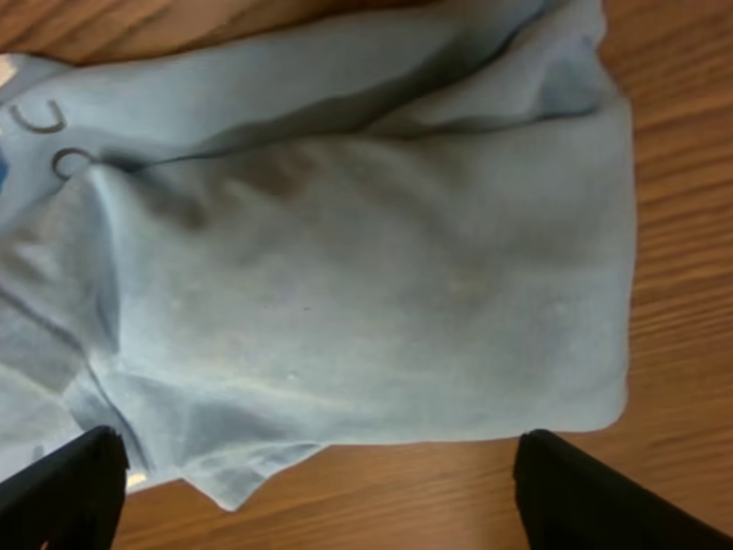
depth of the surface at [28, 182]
Around 169mm
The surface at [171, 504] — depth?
Around 290mm
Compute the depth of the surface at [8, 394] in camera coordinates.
Around 211mm
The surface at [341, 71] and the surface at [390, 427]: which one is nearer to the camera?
The surface at [341, 71]
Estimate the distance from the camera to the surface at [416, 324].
Around 185mm
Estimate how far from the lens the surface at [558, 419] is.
Around 205mm
